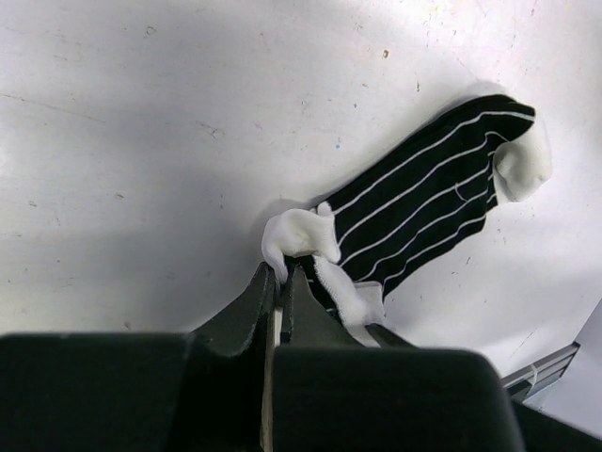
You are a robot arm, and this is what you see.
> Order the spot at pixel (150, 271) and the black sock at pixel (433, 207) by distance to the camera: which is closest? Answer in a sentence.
Out of the spot at pixel (150, 271) and the black sock at pixel (433, 207), closest to the camera is the spot at pixel (150, 271).
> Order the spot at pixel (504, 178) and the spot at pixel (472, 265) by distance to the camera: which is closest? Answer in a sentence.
Out of the spot at pixel (504, 178) and the spot at pixel (472, 265), closest to the camera is the spot at pixel (504, 178).
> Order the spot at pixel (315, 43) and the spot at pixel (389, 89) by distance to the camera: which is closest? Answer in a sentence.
Out of the spot at pixel (315, 43) and the spot at pixel (389, 89), closest to the camera is the spot at pixel (315, 43).
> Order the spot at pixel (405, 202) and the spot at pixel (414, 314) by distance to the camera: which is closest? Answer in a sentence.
Out of the spot at pixel (405, 202) and the spot at pixel (414, 314), closest to the camera is the spot at pixel (405, 202).
